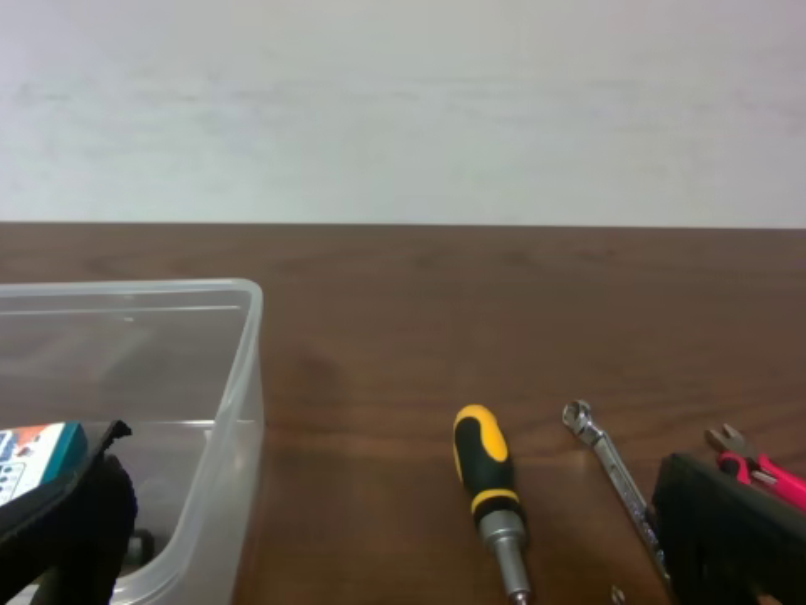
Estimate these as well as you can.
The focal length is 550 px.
Input: distance camera the yellow-and-black screwdriver at (489, 488)
Give it in millimeters. No need to be exact.
Output: 272 mm
Input: distance from fingertips to the wrench at (613, 474) in millimeters? No need to be exact.
Output: 253 mm
